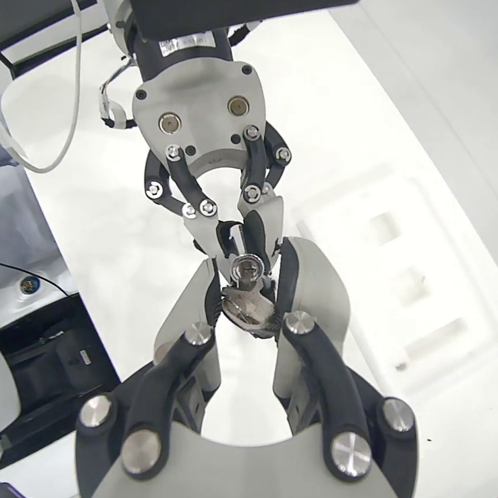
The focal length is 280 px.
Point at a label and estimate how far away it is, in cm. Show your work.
Pixel: (169, 47)
Edges: (160, 49), (214, 38)
Size in pixels = sqrt((214 - 160)^2 + (49 - 38)^2) = 55 px
True size ≈ 3.0 cm
Distance from the camera = focal length * true size / size in pixels = 280 * 3.0 / 55 = 15.3 cm
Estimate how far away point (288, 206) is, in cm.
44.3
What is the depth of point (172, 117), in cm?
15.0
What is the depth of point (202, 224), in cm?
16.5
